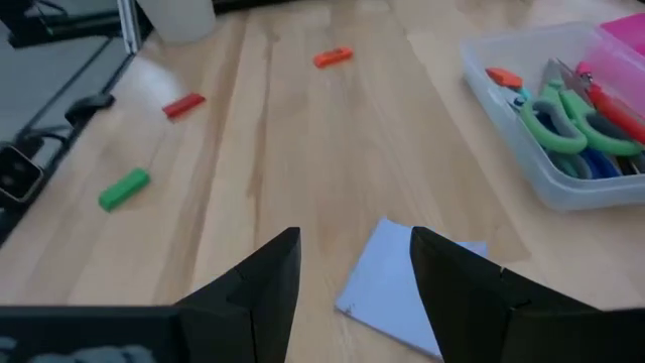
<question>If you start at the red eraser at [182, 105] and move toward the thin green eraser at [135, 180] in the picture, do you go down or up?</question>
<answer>down</answer>
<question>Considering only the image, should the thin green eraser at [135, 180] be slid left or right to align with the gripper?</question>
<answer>right</answer>
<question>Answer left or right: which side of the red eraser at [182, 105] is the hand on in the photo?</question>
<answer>right</answer>
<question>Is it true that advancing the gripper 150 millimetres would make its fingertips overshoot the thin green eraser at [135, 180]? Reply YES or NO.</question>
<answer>NO</answer>
